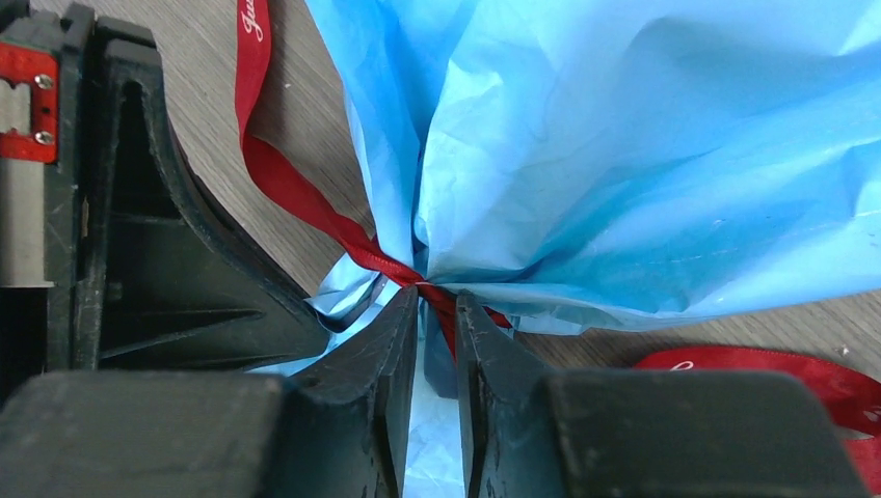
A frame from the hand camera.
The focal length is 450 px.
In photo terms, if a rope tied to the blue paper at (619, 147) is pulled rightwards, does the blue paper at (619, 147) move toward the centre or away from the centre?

away from the centre

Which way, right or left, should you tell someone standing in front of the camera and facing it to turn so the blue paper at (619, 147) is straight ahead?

left

